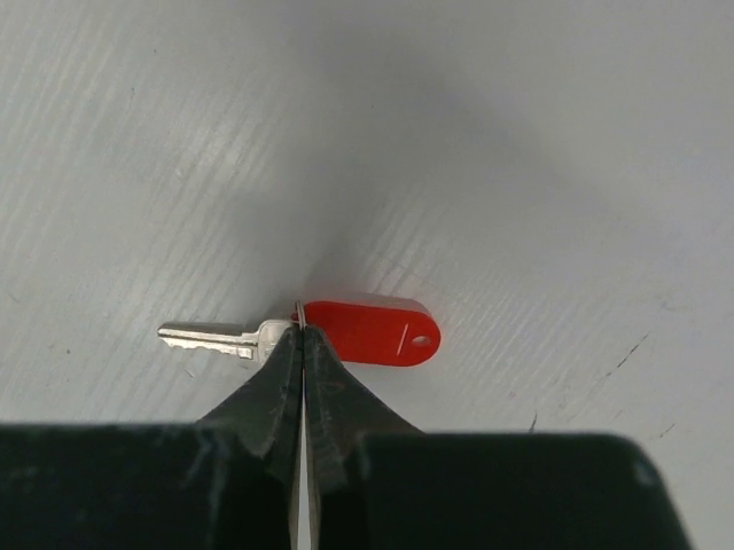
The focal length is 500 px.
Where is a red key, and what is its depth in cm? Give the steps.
Position in the image: (380, 327)
Opposite edges: (309, 322), (439, 336)
Span in the image = √((439 - 309)² + (336 - 322)²) = 131 px
Physical span ≈ 4.2 cm
Depth = focal length · physical span / span in the image = 500 · 4.2 / 131 = 16.0 cm
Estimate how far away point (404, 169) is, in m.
0.148
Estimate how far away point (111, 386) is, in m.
0.170
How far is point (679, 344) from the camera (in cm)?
16.6
